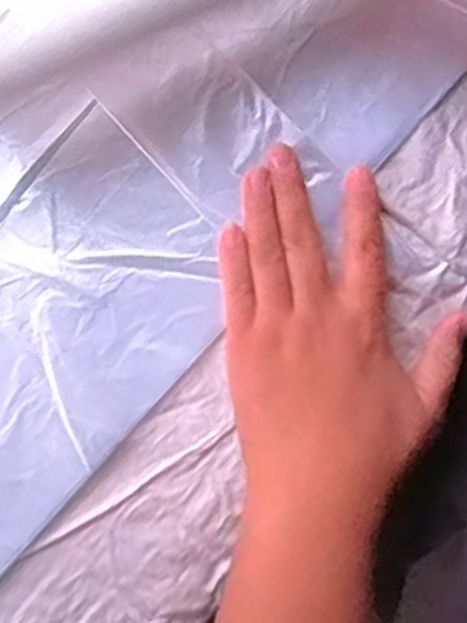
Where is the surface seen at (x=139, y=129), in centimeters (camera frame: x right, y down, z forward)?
(-4.5, -8.7, 33.8)

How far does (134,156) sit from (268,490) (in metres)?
0.155

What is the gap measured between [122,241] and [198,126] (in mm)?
65

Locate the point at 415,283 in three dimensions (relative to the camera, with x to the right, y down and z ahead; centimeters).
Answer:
(8.4, -1.5, 34.6)

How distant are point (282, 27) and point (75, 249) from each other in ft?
0.478

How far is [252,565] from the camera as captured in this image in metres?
0.300

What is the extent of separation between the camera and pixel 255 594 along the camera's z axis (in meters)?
0.298

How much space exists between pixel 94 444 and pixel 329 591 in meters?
0.113

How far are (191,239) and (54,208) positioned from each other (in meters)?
0.066

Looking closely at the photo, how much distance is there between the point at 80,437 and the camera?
1.114 feet

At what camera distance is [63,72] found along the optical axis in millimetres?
335

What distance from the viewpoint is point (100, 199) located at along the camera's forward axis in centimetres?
34.0

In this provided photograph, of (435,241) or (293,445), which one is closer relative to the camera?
(293,445)

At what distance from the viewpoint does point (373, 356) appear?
0.324m

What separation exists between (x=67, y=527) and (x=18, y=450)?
0.129ft

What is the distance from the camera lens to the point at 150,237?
341 millimetres

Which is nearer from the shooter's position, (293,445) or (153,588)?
(293,445)

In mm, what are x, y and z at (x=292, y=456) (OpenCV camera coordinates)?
(23, 54, 310)

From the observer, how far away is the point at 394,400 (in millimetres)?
323

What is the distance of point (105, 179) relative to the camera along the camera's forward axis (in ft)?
1.114
